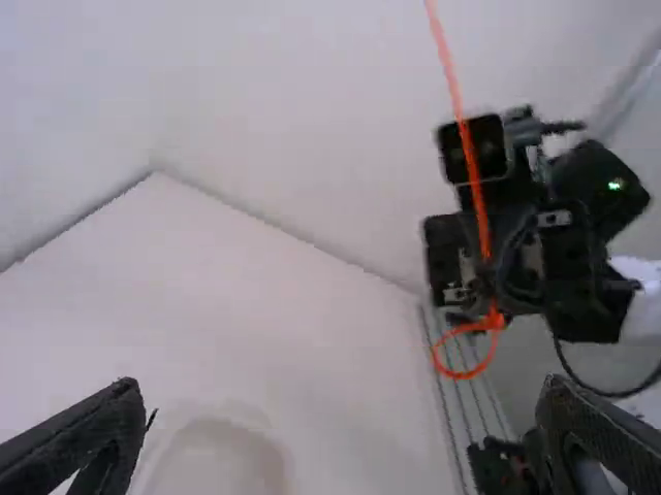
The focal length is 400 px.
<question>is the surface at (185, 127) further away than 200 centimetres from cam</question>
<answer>No.</answer>
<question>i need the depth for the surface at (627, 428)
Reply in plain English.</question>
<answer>The z-distance from the camera to the surface at (627, 428) is 6.7 centimetres.</answer>
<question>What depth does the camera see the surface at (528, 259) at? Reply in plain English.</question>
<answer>From the lens, the surface at (528, 259) is about 24.2 centimetres away.</answer>
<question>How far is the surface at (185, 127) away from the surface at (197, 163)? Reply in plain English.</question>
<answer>The surface at (185, 127) and the surface at (197, 163) sit about 8.2 centimetres from each other.</answer>
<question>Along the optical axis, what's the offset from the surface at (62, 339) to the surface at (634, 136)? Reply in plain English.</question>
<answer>Compared with the surface at (62, 339), the surface at (634, 136) is farther from the lens by 33.9 centimetres.</answer>
